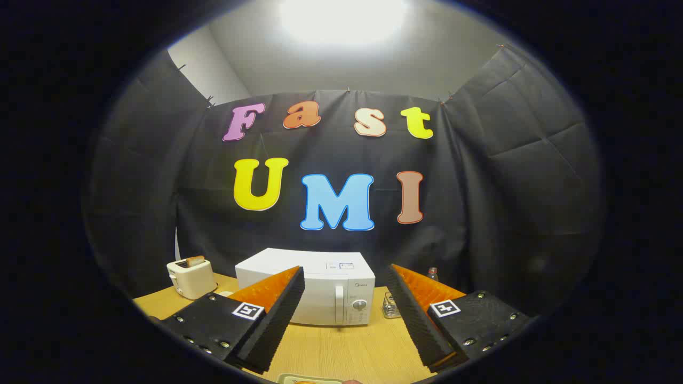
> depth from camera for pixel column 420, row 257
30.9 inches.
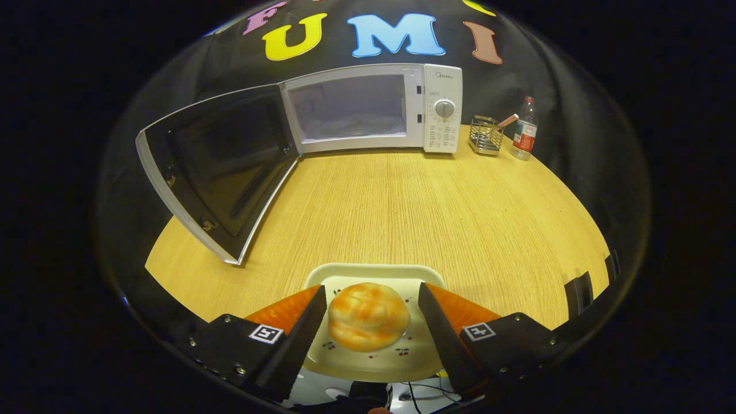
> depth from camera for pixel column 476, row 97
19.7 inches.
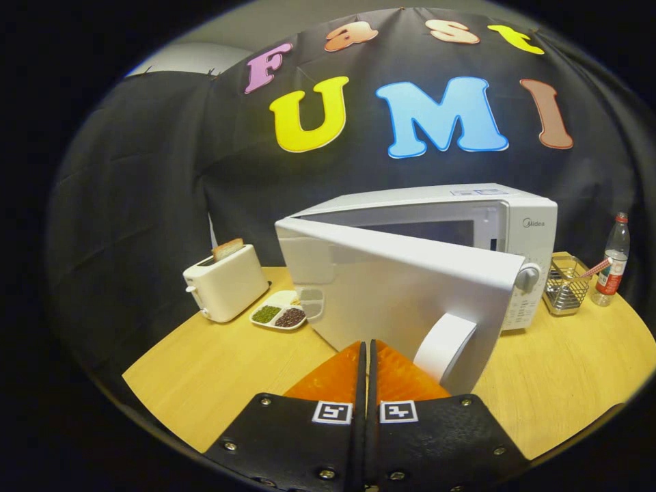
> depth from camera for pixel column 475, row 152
18.5 inches.
